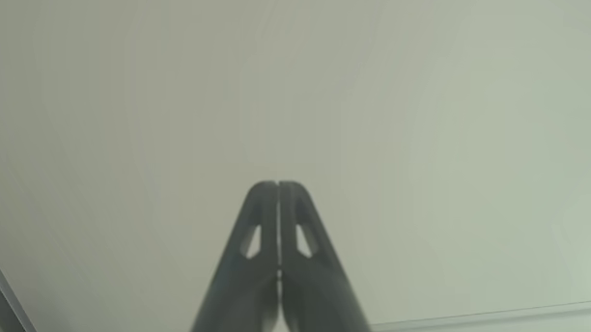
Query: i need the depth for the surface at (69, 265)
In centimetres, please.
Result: 81.4
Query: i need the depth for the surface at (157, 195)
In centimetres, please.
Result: 74.3
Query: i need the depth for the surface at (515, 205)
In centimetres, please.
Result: 79.6
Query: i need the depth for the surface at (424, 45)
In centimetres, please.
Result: 63.4
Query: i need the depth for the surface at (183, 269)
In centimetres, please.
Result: 84.3
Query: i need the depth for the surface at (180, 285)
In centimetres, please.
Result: 86.3
